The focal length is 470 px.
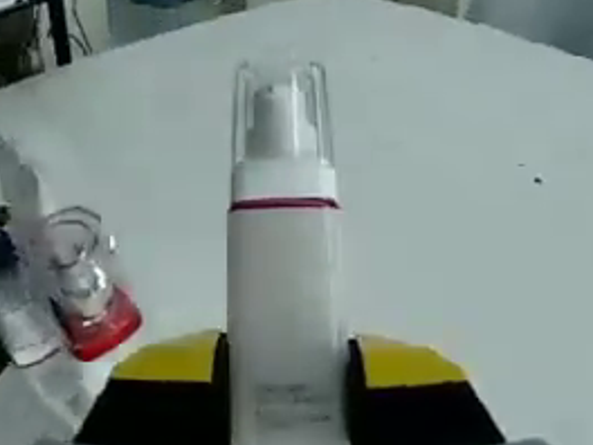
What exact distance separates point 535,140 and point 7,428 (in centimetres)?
64.7

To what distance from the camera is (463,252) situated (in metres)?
0.410

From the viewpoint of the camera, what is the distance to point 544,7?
98.1 cm

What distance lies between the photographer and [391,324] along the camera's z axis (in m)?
0.350

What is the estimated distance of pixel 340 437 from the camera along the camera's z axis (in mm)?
109

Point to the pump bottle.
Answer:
(286, 286)

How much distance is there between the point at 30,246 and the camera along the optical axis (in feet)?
0.658

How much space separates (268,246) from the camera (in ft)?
0.361

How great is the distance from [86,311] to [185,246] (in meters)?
0.228

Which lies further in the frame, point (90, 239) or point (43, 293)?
point (43, 293)

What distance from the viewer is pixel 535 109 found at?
0.643 meters

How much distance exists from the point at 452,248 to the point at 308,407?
338mm

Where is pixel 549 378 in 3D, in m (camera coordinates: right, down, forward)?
(0.184, 0.125, 0.304)

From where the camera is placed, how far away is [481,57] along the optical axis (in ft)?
2.644

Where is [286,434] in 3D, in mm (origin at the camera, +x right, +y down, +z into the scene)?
(-2, 52, 108)

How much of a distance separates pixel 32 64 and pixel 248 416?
228.6 centimetres

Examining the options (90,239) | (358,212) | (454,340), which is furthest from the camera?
(358,212)

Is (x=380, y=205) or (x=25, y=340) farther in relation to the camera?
(x=380, y=205)
